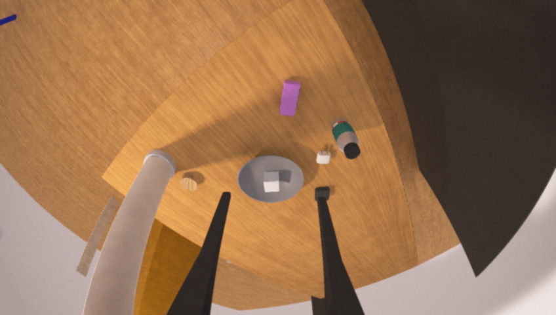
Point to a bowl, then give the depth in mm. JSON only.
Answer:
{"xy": [256, 176], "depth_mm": 540}

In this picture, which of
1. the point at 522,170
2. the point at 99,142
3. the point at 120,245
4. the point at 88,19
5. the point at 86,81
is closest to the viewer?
the point at 120,245

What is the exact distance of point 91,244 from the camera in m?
1.350

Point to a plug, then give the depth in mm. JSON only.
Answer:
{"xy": [323, 156], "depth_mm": 486}

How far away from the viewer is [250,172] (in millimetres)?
527

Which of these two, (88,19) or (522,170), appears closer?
(522,170)

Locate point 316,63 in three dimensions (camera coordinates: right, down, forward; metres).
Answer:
(0.071, -0.174, 0.370)

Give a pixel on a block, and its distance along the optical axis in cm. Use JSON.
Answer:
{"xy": [289, 98], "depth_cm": 39.3}

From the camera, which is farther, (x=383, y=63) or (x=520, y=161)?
(x=383, y=63)

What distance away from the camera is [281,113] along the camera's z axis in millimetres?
413

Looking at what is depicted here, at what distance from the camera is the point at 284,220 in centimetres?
67.5

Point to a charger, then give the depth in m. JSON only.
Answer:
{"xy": [322, 192], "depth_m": 0.563}

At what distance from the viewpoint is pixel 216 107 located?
42.2 centimetres

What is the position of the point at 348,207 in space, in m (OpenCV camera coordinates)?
(0.222, 0.158, 0.645)

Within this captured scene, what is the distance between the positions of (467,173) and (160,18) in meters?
1.711

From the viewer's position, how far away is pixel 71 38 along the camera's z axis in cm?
81.2

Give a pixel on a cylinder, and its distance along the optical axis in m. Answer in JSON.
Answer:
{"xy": [189, 181], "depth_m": 0.523}

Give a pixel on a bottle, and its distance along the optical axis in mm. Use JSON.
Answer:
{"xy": [345, 138], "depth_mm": 391}

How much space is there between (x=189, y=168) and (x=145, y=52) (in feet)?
3.148

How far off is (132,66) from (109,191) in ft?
4.717

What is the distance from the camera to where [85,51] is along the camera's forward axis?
35.45 inches

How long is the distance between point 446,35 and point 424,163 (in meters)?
1.207

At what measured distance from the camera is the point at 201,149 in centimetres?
48.9
